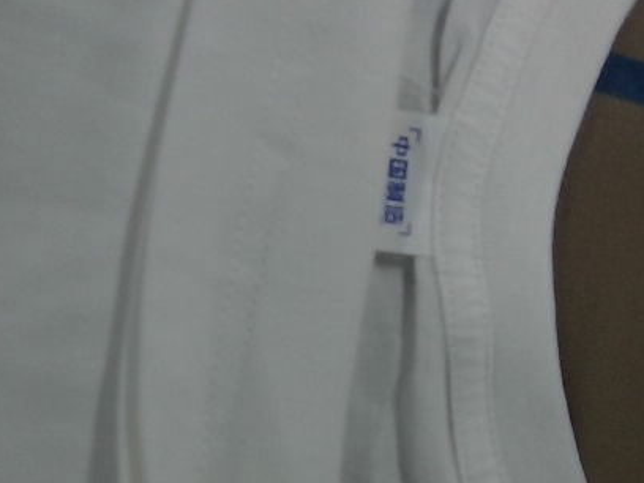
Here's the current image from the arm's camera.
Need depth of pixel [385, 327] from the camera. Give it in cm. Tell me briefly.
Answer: The z-distance from the camera to pixel [385, 327] is 14.9 centimetres.
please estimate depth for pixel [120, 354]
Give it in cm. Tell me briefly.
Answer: The camera's distance to pixel [120, 354] comes out to 13.5 centimetres.
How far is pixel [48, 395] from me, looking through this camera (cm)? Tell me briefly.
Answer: Measured from the camera, pixel [48, 395] is 13.3 centimetres away.
